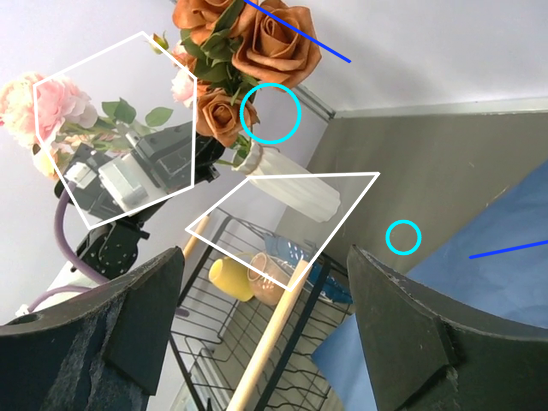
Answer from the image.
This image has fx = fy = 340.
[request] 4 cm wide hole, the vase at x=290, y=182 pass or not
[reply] No.
